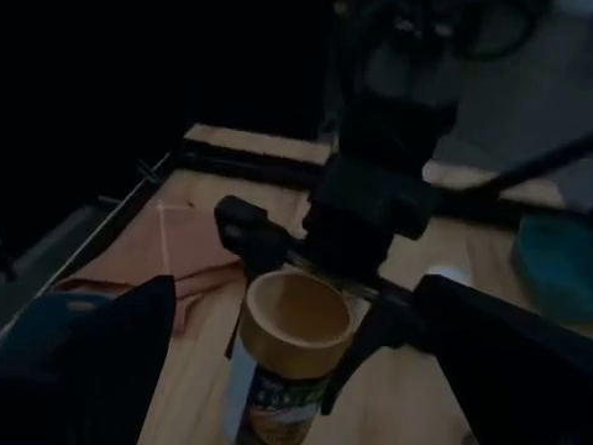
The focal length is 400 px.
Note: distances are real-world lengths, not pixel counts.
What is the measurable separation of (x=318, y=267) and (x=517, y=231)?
543mm

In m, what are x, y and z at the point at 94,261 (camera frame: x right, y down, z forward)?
(-0.272, 0.052, 0.516)

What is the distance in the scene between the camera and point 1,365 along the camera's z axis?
56mm

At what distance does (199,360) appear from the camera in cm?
44.8

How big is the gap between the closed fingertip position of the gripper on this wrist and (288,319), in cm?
11.5

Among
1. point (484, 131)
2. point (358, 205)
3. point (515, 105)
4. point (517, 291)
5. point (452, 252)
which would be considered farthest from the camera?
point (515, 105)

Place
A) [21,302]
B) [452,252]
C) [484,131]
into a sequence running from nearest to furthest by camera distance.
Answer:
[452,252], [21,302], [484,131]

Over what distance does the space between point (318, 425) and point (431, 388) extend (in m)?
0.14

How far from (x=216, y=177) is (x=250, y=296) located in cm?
55.5

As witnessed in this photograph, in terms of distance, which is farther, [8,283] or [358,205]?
[8,283]

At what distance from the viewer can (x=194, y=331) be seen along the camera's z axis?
0.48 meters

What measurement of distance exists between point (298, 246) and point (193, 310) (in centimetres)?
27.2

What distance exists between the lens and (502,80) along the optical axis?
3.65m

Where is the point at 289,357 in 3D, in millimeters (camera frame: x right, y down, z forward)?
(-4, 65, 191)

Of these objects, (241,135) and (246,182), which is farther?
(241,135)

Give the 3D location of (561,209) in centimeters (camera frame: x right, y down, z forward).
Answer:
(46.0, -2.2, 73.0)

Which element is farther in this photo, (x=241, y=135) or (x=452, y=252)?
(x=241, y=135)

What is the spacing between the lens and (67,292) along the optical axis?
432mm

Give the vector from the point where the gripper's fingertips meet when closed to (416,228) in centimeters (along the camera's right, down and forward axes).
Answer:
(6.5, -1.7, 11.7)

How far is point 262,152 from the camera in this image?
0.81m

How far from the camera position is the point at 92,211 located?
6.277 feet

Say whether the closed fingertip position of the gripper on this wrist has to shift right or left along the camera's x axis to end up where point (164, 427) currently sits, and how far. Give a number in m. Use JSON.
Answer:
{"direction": "left", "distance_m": 0.134}

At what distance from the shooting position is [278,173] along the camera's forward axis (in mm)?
749

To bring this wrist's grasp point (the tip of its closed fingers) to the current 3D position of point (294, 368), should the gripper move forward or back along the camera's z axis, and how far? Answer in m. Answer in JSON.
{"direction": "forward", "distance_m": 0.084}

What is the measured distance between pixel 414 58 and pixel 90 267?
17.66 inches

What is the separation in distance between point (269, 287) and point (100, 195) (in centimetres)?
197.3

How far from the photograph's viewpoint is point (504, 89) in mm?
3490
